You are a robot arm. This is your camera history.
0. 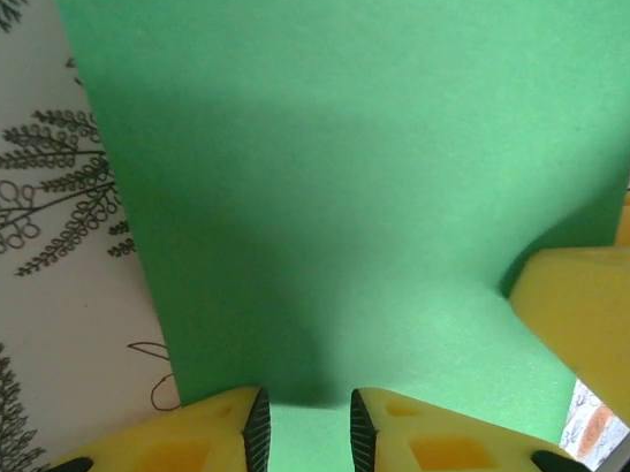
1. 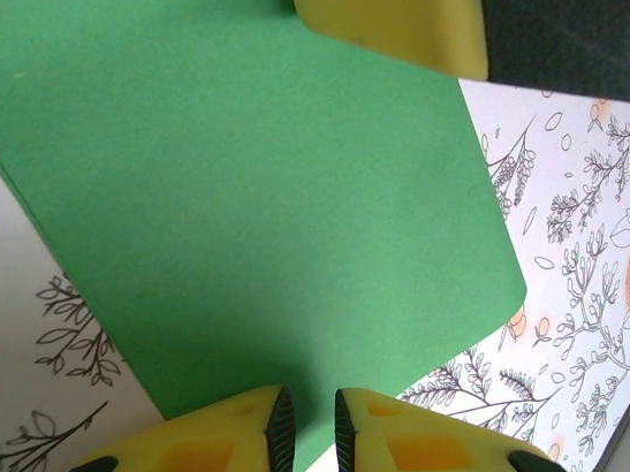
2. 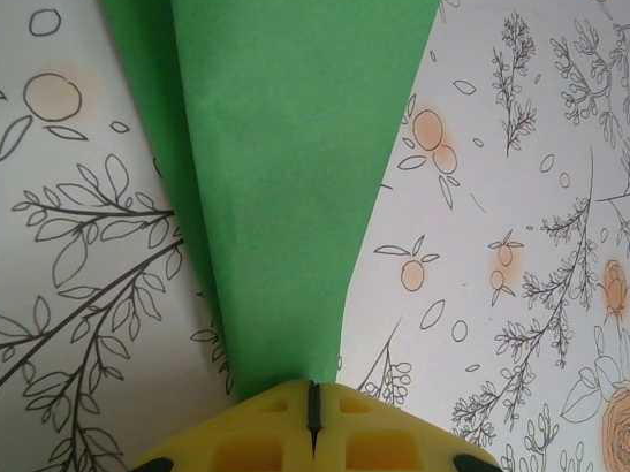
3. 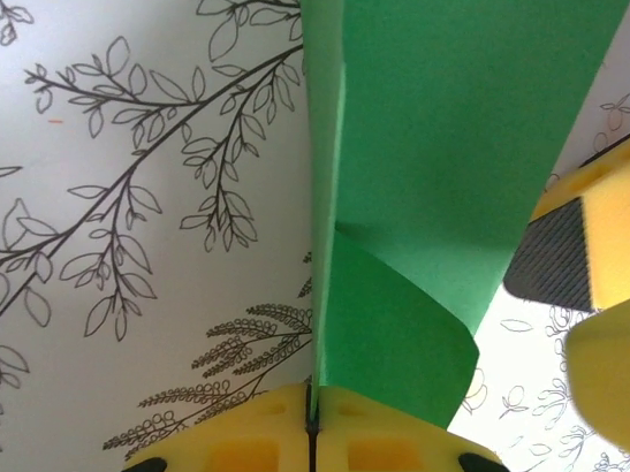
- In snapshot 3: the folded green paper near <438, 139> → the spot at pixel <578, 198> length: 3.6 cm
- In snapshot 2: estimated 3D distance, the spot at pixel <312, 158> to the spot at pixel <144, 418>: 6.2 cm
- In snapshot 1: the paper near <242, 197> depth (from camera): 8.5 cm
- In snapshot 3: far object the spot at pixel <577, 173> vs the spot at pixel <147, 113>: the spot at pixel <577, 173>
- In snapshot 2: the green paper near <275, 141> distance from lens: 9.4 cm
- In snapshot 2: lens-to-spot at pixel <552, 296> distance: 15.2 cm
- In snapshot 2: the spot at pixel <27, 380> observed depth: 7.1 cm
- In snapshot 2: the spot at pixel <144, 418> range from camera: 7.9 cm
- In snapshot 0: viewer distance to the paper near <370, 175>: 8.1 cm
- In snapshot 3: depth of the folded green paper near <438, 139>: 10.8 cm
